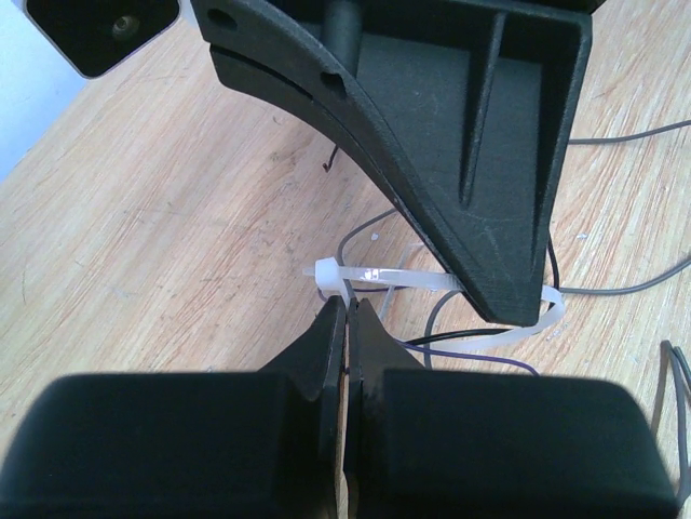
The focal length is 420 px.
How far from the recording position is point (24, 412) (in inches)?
12.17

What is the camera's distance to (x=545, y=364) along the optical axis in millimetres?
212

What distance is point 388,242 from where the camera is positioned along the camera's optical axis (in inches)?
10.86

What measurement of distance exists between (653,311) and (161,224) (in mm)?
348

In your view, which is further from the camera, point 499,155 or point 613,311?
point 613,311

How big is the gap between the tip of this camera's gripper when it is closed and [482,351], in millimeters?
113

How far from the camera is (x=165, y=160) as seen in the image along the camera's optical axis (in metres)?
0.397

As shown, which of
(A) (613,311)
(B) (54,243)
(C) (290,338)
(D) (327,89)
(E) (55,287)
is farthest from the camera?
(B) (54,243)

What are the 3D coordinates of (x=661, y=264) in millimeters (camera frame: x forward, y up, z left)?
(216, -2, -163)

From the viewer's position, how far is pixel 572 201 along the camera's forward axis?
24.7cm

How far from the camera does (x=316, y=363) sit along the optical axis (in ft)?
0.281

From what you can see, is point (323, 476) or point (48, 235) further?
point (48, 235)

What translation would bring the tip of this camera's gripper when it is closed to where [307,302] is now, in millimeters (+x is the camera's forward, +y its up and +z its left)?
(126, -9, 19)

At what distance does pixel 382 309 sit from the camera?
0.255m

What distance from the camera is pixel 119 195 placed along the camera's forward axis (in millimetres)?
396

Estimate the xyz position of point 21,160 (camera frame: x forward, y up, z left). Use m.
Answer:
(0.487, 0.117, 0.379)

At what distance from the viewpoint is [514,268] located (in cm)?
11.3

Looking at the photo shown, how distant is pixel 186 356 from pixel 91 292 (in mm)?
125

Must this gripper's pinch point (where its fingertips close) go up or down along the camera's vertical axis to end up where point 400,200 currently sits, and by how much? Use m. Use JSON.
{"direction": "up", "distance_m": 0.035}

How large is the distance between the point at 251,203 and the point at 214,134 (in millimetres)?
104

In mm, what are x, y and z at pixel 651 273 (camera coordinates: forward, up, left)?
(215, -6, -157)

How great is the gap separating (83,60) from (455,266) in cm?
13.3

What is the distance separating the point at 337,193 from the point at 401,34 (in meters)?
0.197

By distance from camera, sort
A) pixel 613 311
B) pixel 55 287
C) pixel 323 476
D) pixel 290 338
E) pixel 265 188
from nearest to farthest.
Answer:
pixel 323 476 → pixel 613 311 → pixel 290 338 → pixel 265 188 → pixel 55 287

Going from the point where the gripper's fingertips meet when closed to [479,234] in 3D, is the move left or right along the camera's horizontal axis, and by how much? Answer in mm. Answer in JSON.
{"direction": "right", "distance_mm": 42}

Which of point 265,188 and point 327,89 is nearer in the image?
point 327,89

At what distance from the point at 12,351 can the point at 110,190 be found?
0.161 m
